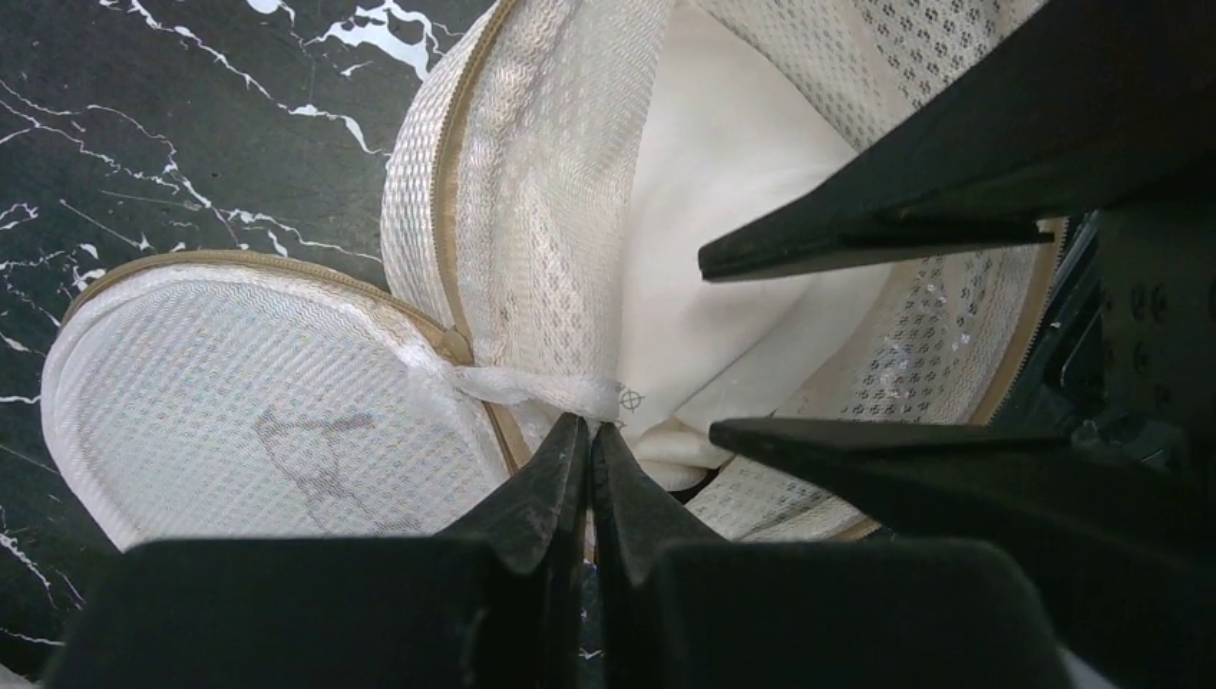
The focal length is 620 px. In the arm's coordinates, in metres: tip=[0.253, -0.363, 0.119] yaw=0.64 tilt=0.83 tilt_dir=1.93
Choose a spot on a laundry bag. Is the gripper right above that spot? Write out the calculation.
Laundry bag: pixel (280, 402)
Spot straight below the gripper: (519, 374)
Offset right in the image ≈ -0.077 m
Offset up in the image ≈ 0.002 m
Image right, in the arm's axes = (cos(yaw), sin(yaw)) = (cos(0.64), sin(0.64)) = (0.802, 0.597)
Image up, in the arm's axes = (-sin(yaw), cos(yaw)) = (-0.597, 0.802)
Move = offset right × image right + offset up × image up = -0.077 × (0.802, 0.597) + 0.002 × (-0.597, 0.802) = (-0.063, -0.044) m
Goal = tip + move = (0.253, -0.363) + (-0.063, -0.044) = (0.190, -0.407) m
Length of the move = √((-0.063)² + (-0.044)²) = 0.077 m
Lined up (within 0.02 m)? 0.077 ≥ 0.02, so no
